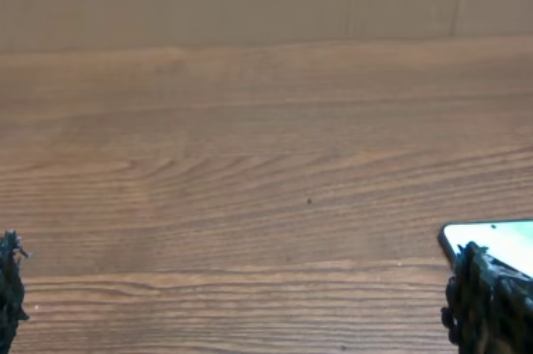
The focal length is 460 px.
(1) How far left or right should I steer the arm to line up with the phone located at (523, 243)? Roughly is fine. Spell it out.
Solution: right: nineteen centimetres
(2) How far does the hand need to go straight ahead to be even with the phone located at (523, 243)? Roughly is fine. Spell it out.
Solution: sixteen centimetres
